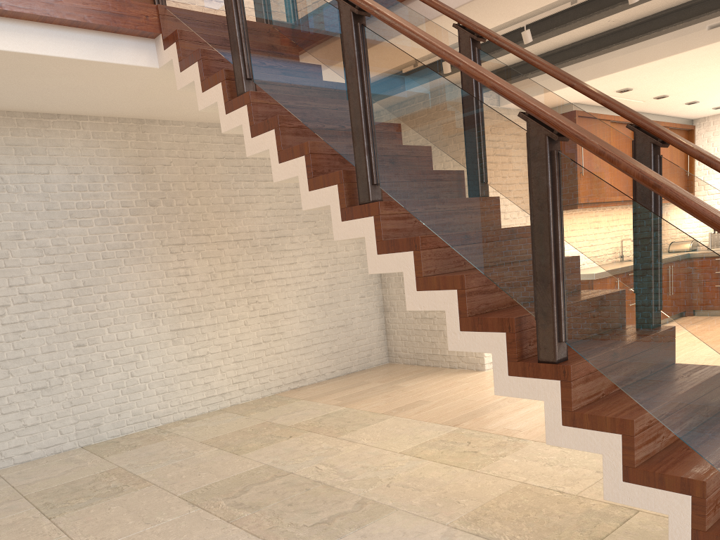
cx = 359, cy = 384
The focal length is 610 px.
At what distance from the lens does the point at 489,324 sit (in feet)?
8.79

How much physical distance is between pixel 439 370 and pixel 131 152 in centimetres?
395

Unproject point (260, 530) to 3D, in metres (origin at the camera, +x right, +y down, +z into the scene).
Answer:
(-0.55, 0.81, 3.41)

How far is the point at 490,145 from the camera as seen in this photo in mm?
2535

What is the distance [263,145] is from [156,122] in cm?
273

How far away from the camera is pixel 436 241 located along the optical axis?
9.68ft

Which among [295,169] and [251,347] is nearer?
[295,169]

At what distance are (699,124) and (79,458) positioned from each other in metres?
9.28

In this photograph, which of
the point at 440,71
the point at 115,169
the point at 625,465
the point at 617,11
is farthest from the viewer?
the point at 115,169

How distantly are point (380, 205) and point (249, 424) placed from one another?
3174mm

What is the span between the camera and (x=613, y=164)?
84.0 inches

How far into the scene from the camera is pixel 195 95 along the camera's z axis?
16.7 feet

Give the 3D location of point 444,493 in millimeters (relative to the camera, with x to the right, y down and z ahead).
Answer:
(500, 648, 3645)

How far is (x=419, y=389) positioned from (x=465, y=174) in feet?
12.6

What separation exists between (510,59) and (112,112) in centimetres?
363

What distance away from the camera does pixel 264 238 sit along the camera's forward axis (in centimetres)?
663

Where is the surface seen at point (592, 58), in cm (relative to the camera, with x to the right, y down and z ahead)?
(205, -288, 542)

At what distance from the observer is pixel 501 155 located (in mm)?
2505

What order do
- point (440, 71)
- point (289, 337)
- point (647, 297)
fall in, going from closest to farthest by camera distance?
1. point (647, 297)
2. point (440, 71)
3. point (289, 337)

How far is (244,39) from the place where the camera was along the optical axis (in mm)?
3603

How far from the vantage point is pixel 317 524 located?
3.41 m

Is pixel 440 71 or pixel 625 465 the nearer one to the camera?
pixel 625 465

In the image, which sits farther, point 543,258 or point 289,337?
point 289,337
